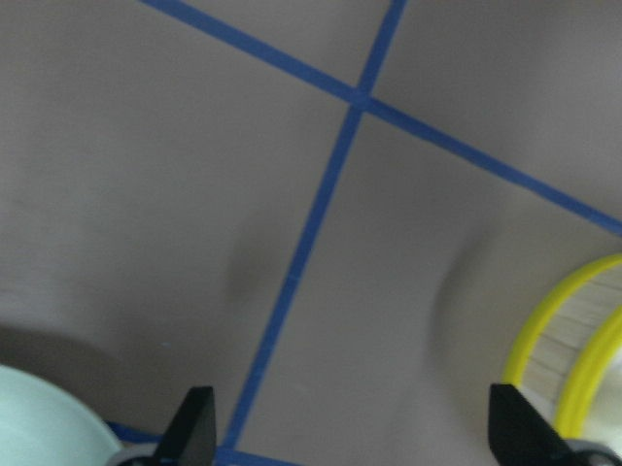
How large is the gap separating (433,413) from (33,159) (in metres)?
0.297

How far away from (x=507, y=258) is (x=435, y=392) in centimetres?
10.7

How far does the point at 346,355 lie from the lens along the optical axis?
0.296 metres

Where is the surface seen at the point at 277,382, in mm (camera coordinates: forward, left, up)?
(286, 24, -96)

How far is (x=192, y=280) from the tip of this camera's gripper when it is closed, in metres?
0.138

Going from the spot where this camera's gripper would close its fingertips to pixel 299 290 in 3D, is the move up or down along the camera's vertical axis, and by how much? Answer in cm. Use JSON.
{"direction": "up", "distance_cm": 2.2}

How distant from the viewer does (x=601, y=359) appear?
0.866ft

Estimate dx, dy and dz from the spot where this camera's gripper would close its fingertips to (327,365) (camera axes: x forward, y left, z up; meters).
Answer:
(0.133, 0.004, -0.029)

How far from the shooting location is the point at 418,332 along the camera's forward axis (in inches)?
12.06

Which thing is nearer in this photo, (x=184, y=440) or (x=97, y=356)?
(x=184, y=440)

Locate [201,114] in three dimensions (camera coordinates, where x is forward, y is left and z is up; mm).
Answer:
(255, 65, 67)

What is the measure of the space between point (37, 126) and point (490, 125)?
27.1 cm

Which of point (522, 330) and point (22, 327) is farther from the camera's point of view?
point (522, 330)

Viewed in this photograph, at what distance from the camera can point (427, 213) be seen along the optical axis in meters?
0.297

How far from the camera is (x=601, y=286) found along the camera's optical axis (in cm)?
30.4

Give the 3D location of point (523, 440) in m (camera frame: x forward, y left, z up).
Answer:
(0.122, -0.057, -0.057)

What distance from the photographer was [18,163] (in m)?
0.236

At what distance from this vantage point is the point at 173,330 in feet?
0.875

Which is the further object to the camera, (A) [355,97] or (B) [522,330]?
(B) [522,330]

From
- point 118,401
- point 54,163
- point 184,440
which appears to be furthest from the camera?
point 118,401

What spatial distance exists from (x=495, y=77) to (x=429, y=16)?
60mm

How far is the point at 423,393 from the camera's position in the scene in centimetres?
31.3

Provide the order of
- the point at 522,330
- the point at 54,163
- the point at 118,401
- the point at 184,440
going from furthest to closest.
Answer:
the point at 522,330, the point at 118,401, the point at 54,163, the point at 184,440

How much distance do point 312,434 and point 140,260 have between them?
0.519ft

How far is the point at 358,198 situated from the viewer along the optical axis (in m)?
0.284

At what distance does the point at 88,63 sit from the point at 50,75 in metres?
0.020

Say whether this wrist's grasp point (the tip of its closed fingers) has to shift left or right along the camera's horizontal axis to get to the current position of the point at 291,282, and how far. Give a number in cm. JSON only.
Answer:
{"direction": "left", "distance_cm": 2.7}
